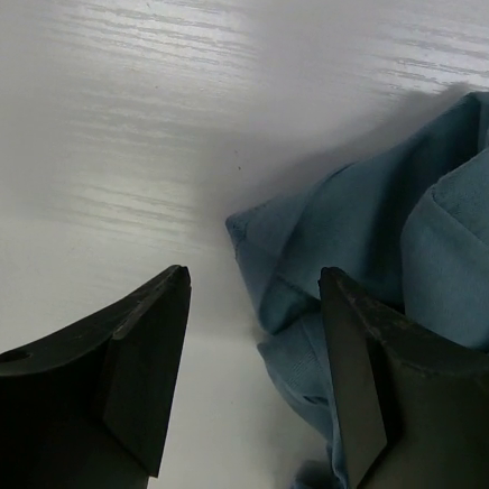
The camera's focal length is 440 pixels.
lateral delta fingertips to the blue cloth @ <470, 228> Right: 6.4cm.
